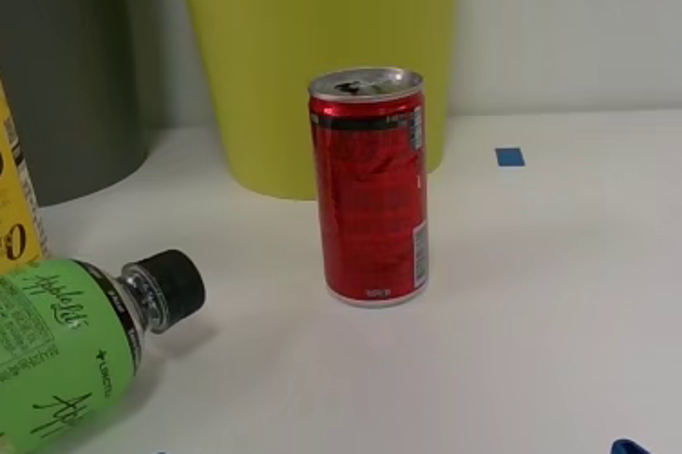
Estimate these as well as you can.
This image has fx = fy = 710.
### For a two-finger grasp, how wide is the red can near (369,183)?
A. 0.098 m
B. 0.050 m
B

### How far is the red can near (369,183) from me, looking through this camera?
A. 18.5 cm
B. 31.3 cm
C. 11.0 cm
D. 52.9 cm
B

